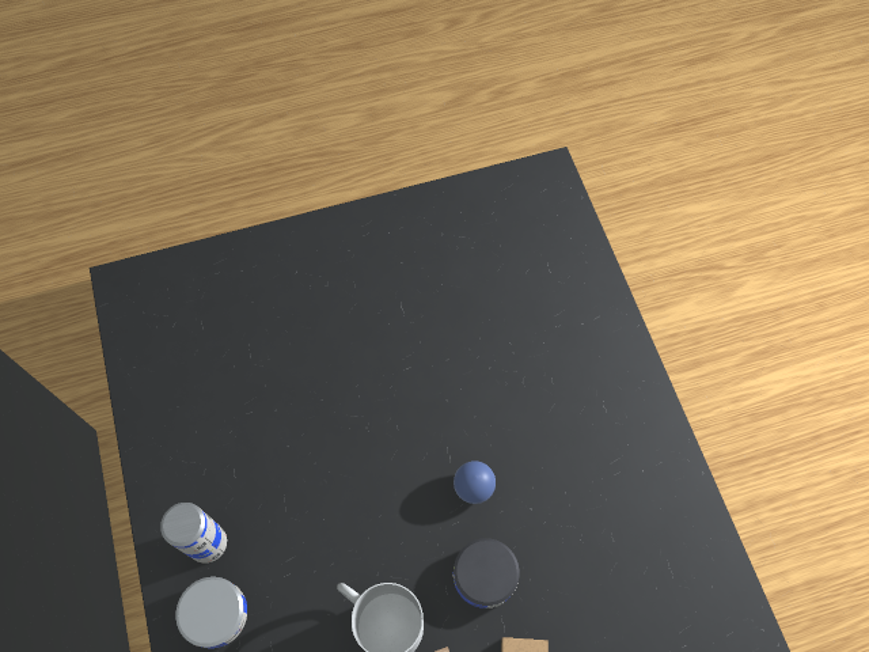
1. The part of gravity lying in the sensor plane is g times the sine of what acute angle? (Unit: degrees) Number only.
24
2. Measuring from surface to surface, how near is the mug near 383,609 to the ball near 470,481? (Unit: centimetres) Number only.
14.3
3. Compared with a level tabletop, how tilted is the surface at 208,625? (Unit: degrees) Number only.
0
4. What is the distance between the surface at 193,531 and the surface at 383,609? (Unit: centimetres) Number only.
26.9
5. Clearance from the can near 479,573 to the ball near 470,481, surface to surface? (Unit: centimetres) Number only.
4.7
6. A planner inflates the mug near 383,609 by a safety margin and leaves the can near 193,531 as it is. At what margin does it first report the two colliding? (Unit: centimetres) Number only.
16.5
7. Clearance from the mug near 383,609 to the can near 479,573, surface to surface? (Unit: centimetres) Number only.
5.5
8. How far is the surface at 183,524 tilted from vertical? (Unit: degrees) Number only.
90
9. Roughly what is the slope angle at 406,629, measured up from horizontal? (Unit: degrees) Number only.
0
